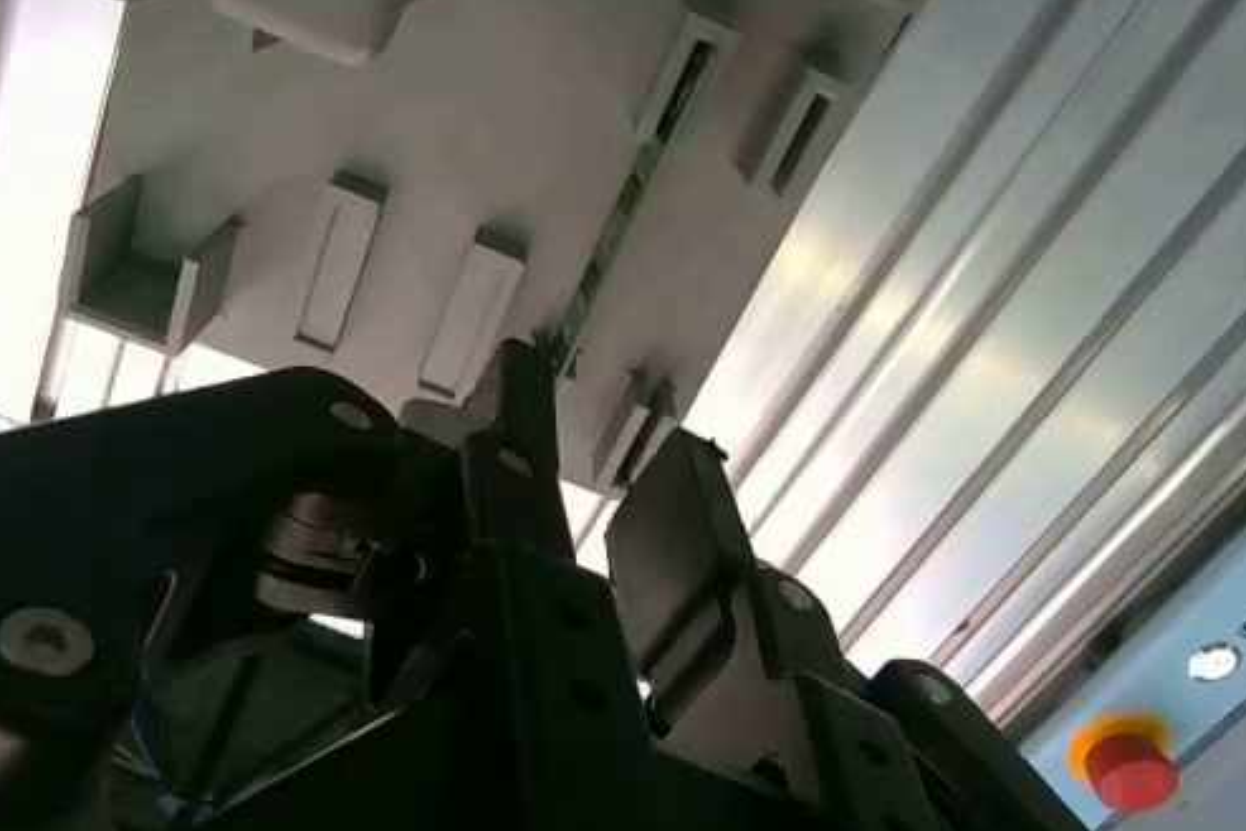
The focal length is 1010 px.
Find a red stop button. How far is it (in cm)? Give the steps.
Pixel: (1133, 776)
Opposite edges: (1101, 738), (1156, 807)
Span in the image = √((1156 - 1101)² + (807 - 738)²) = 88 px
Physical span ≈ 3.2 cm
Depth = focal length · physical span / span in the image = 1010 · 3.2 / 88 = 36.7 cm
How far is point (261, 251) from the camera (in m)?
0.32
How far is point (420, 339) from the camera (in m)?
0.33
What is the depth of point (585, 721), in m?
0.08
